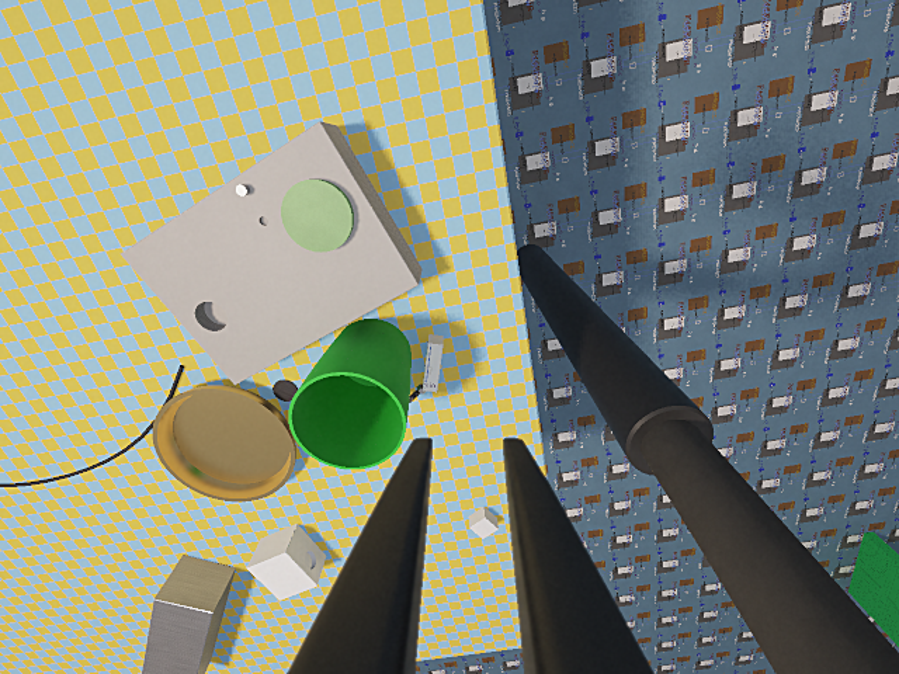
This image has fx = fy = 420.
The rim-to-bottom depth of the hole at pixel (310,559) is 0.006 meters.
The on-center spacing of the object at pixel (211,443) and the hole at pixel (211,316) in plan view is 0.160 meters.
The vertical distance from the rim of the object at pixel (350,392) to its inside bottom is 0.114 meters.
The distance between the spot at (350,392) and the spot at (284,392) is 0.077 meters.
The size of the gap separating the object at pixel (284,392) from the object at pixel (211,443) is 0.008 meters.
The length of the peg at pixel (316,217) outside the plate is 0.007 meters.
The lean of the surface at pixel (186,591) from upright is 0°.
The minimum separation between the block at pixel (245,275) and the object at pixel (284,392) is 0.029 meters.
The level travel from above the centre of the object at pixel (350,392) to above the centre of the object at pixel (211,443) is 0.184 meters.
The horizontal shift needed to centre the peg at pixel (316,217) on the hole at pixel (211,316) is 0.127 meters.
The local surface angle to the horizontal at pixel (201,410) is 0°.
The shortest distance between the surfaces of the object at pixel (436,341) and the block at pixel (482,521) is 0.176 meters.
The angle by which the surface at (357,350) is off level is 88°.
